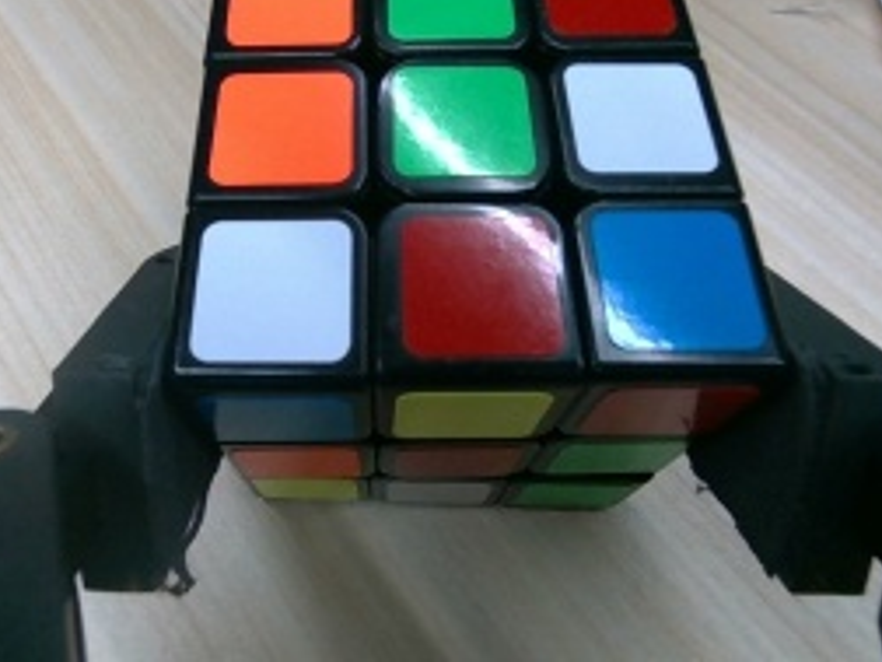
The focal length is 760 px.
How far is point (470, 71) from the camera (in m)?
0.08
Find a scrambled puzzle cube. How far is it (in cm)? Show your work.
Position in the image: (477, 323)
Edge pixels: (187, 225), (750, 225)
Apparent span = 750 - 187 = 563 px
Real span ≈ 5.1 cm
Depth = focal length × real span / apparent span = 760 × 5.1 / 563 = 6.9 cm
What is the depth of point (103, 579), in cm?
6.5
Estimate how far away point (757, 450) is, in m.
0.07
